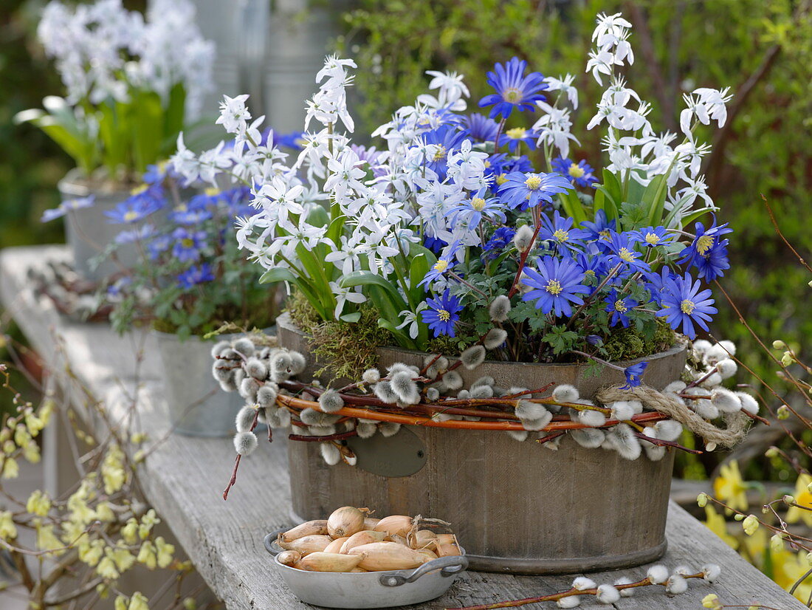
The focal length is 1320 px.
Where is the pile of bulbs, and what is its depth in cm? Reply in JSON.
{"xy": [364, 543], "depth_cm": 102.5}
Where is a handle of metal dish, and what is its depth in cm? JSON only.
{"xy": [427, 568], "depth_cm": 100.1}
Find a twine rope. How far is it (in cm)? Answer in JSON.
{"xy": [682, 413], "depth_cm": 103.9}
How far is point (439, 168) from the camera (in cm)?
107.3
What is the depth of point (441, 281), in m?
1.042
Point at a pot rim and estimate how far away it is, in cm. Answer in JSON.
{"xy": [666, 353], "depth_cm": 106.6}
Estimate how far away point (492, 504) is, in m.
1.068
